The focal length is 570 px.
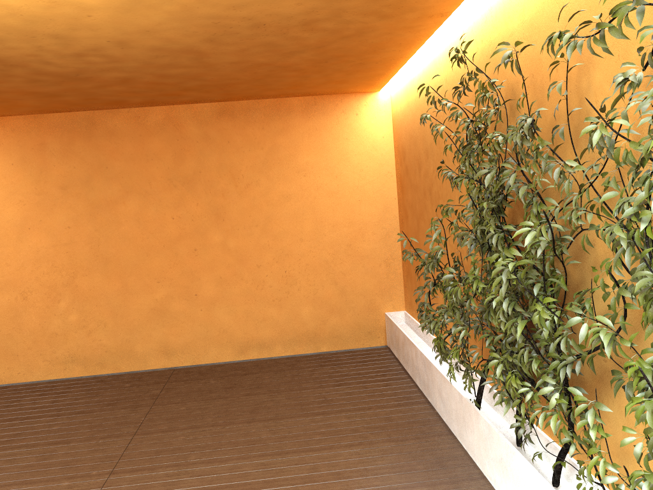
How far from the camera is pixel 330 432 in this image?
4.42 m

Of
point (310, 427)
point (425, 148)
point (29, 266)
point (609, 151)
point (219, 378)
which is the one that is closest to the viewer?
point (609, 151)

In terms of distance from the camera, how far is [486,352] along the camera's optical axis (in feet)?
13.4

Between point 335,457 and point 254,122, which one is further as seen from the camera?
point 254,122

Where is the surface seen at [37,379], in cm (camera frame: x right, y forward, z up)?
(-332, 650, -155)

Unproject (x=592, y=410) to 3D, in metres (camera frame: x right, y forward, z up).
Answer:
(1.00, 2.13, -0.62)

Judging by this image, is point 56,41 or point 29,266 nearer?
point 56,41

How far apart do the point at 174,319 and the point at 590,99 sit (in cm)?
526

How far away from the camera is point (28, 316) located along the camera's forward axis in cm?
644

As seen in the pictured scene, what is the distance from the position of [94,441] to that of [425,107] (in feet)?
13.2

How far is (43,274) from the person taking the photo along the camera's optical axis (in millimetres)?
6412

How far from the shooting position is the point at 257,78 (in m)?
5.33

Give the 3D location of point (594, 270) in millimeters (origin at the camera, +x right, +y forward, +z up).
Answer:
(1023, 2163, -96)

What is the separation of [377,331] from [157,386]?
2.58m

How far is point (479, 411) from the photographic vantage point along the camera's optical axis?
11.9 ft

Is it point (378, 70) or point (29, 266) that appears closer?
point (378, 70)

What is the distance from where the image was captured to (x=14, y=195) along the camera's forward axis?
6.32m

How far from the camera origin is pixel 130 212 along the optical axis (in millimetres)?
6442

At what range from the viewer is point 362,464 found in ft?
12.6

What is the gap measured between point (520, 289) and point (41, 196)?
5635 mm

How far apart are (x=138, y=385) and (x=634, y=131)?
536 centimetres

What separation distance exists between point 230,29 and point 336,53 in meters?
1.15

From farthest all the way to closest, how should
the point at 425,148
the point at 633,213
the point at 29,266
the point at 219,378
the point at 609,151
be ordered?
the point at 29,266, the point at 219,378, the point at 425,148, the point at 609,151, the point at 633,213
